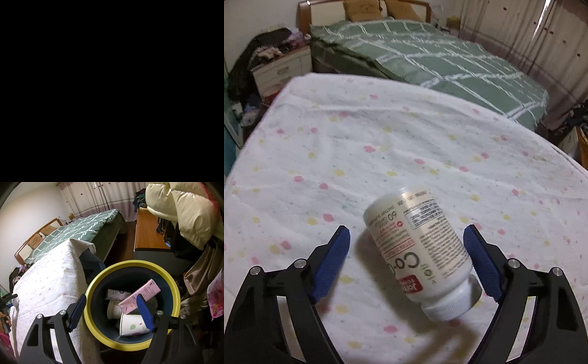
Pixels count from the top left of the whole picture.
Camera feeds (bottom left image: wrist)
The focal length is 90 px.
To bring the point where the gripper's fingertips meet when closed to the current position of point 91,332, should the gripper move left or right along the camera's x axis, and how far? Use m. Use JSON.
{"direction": "left", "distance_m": 0.042}

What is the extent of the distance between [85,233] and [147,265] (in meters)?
0.824

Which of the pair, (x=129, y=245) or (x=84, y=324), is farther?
(x=129, y=245)

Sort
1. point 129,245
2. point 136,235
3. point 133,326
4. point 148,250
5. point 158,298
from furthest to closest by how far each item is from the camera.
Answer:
point 129,245
point 136,235
point 148,250
point 158,298
point 133,326

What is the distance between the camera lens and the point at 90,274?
560 mm

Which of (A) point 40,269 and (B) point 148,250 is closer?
(A) point 40,269

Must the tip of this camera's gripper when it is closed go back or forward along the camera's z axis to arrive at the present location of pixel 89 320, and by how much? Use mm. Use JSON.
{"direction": "forward", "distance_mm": 36}

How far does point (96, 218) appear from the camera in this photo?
1.314 meters

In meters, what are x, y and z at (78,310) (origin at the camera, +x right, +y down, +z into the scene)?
(-0.037, 0.042, 0.086)

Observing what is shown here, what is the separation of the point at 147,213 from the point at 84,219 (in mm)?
1390

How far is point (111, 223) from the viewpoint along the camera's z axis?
122.4cm

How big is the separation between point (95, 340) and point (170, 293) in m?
0.212

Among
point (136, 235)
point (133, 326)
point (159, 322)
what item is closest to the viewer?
point (159, 322)

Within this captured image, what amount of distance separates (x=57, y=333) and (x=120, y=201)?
9.501ft

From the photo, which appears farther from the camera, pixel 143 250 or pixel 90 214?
pixel 90 214

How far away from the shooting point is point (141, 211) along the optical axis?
1.087 metres

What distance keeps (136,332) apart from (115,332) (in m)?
0.064

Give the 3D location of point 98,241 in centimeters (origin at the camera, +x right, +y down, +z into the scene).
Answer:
(-14.3, -36.7, 93.5)

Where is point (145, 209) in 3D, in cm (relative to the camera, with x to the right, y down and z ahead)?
(63.1, -117.3, 114.2)

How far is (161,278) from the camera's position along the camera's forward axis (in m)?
0.204

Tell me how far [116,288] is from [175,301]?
0.618ft

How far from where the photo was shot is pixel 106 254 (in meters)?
1.111

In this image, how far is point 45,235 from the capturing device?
5.938ft

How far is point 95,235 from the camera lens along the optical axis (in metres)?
0.859

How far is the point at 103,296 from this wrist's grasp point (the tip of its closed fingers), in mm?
136

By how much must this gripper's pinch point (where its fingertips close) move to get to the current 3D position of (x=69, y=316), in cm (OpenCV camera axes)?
(-4.2, 0.5, -6.0)

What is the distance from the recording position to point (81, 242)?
392mm
